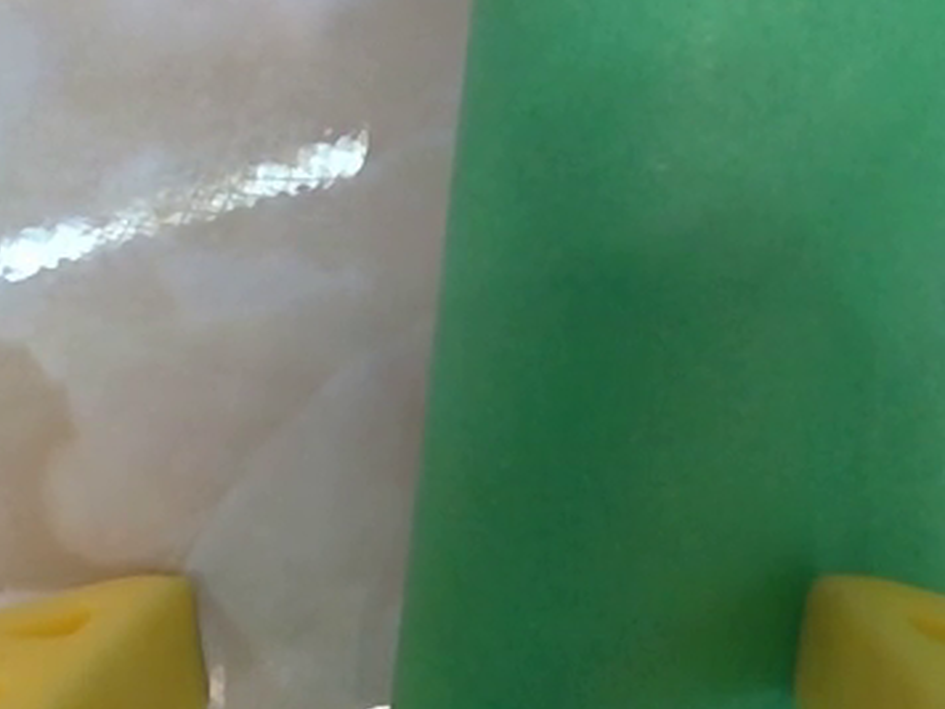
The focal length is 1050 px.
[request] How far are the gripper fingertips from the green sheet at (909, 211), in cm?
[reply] 5.0 centimetres.
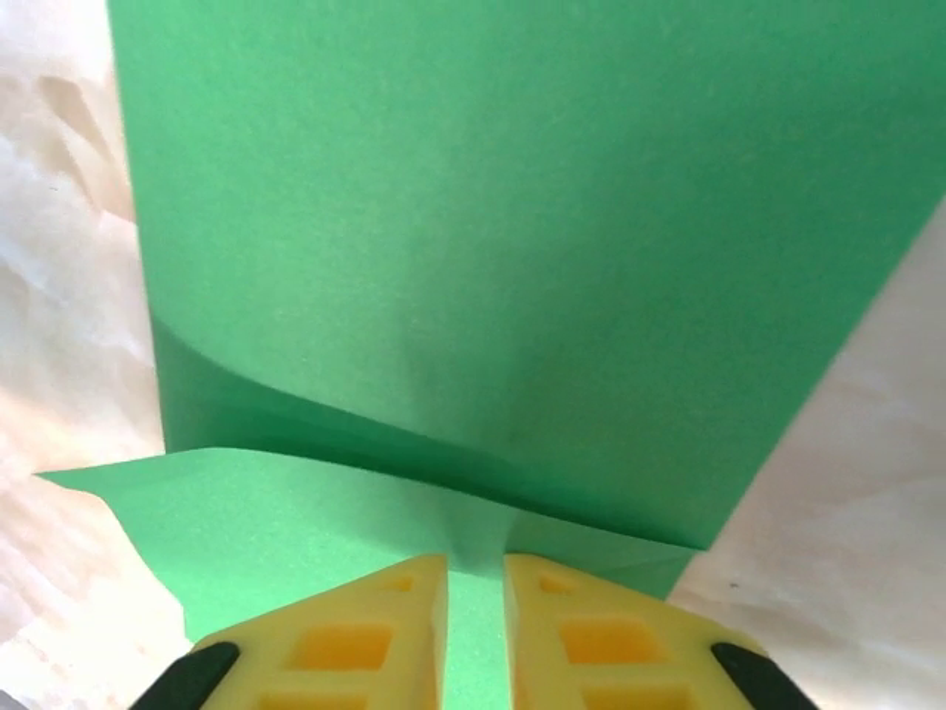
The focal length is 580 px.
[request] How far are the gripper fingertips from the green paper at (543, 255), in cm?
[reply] 5.4 centimetres.
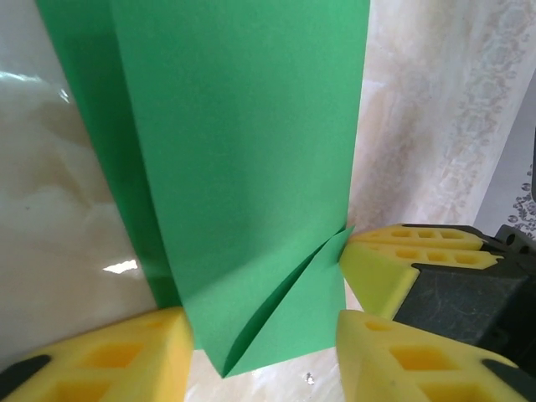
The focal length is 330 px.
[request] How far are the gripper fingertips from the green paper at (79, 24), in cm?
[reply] 8.2 centimetres.
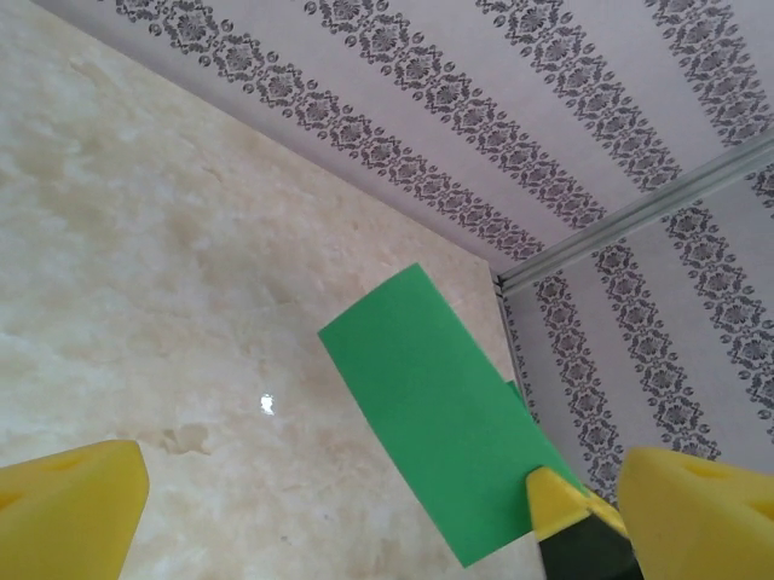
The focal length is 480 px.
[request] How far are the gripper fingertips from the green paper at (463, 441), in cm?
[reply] 22.5 centimetres.
